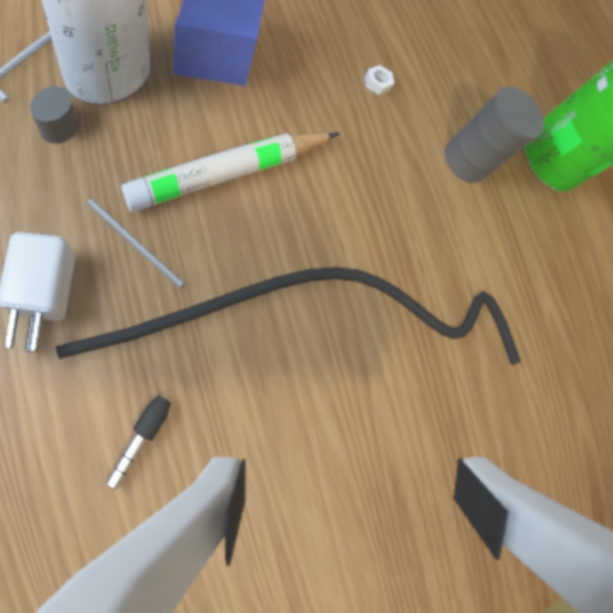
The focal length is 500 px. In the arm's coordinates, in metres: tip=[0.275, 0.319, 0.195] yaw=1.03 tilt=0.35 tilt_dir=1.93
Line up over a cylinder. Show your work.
Cylinder: pixel (494, 135)
Where the gripper would land: (283, 454)
Offset right in the image ≈ 0.106 m
Offset up in the image ≈ 0.172 m
Image right, in the arm's axes = (cos(yaw), sin(yaw)) = (cos(1.03), sin(1.03)) = (0.515, 0.857)
Image up, in the arm's axes = (-sin(yaw), cos(yaw)) = (-0.857, 0.515)
Move = offset right * image right + offset up * image up = 0.106 * (0.515, 0.857) + 0.172 * (-0.857, 0.515) = (-0.093, 0.179) m
New position = tip + move = (0.275, 0.319) + (-0.093, 0.179) = (0.182, 0.498) m
Length of the move = sqrt((-0.093)^2 + 0.179^2) = 0.202 m
Lined up before the move (within 0.02 m)? 0.202 >= 0.02, so no
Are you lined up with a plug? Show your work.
Plug: pixel (143, 433)
Where the gripper would land: (283, 454)
Offset right in the image ≈ -0.069 m
Offset up in the image ≈ 0.009 m
Image right, in the arm's axes = (cos(yaw), sin(yaw)) = (cos(1.03), sin(1.03)) = (0.515, 0.857)
Image up, in the arm's axes = (-sin(yaw), cos(yaw)) = (-0.857, 0.515)
Move = offset right * image right + offset up * image up = -0.069 * (0.515, 0.857) + 0.009 * (-0.857, 0.515) = (-0.043, -0.054) m
New position = tip + move = (0.275, 0.319) + (-0.043, -0.054) = (0.232, 0.265) m
Length of the move = sqrt((-0.043)^2 + (-0.054)^2) = 0.069 m
Lined up (within 0.02 m)? 0.069 >= 0.02, so no
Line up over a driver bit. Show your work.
Driver bit: pixel (137, 244)
Where the gripper would land: (283, 454)
Offset right in the image ≈ -0.080 m
Offset up in the image ≈ 0.102 m
Image right, in the arm's axes = (cos(yaw), sin(yaw)) = (cos(1.03), sin(1.03)) = (0.515, 0.857)
Image up, in the arm's axes = (-sin(yaw), cos(yaw)) = (-0.857, 0.515)
Move = offset right * image right + offset up * image up = -0.080 * (0.515, 0.857) + 0.102 * (-0.857, 0.515) = (-0.129, -0.016) m
New position = tip + move = (0.275, 0.319) + (-0.129, -0.016) = (0.146, 0.303) m
Length of the move = sqrt((-0.129)^2 + (-0.016)^2) = 0.130 m
Lined up before the move (within 0.02 m)? 0.130 >= 0.02, so no
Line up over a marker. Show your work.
Marker: pixel (218, 169)
Where the gripper would land: (283, 454)
Offset right in the image ≈ -0.042 m
Offset up in the image ≈ 0.143 m
Image right, in the arm's axes = (cos(yaw), sin(yaw)) = (cos(1.03), sin(1.03)) = (0.515, 0.857)
Image up, in the arm's axes = (-sin(yaw), cos(yaw)) = (-0.857, 0.515)
Move = offset right * image right + offset up * image up = -0.042 * (0.515, 0.857) + 0.143 * (-0.857, 0.515) = (-0.144, 0.038) m
New position = tip + move = (0.275, 0.319) + (-0.144, 0.038) = (0.131, 0.357) m
Length of the move = sqrt((-0.144)^2 + 0.038^2) = 0.149 m
Lined up before the move (within 0.02 m)? 0.149 >= 0.02, so no
